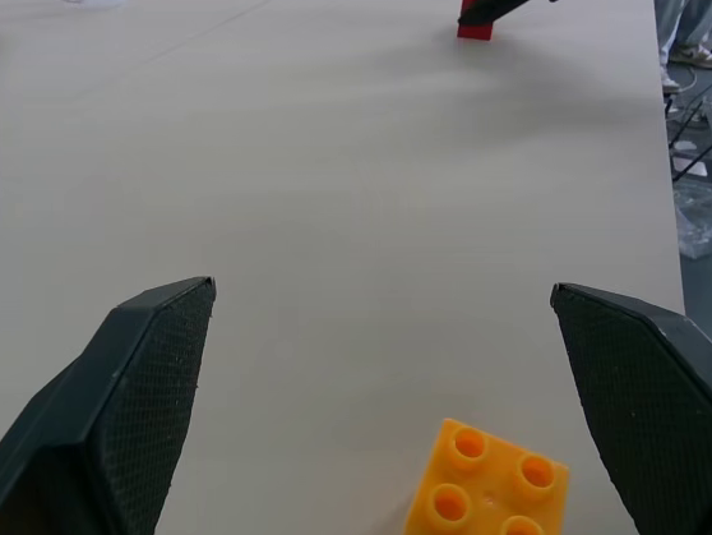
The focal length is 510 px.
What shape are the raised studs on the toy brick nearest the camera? Round, like short hollow cylinders
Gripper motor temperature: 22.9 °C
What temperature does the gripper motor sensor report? 22.9 °C
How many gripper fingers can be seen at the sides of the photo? There are two gripper fingers.
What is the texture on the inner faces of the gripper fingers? They have a fine, grid-like texture.
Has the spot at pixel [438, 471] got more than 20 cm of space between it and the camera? No.
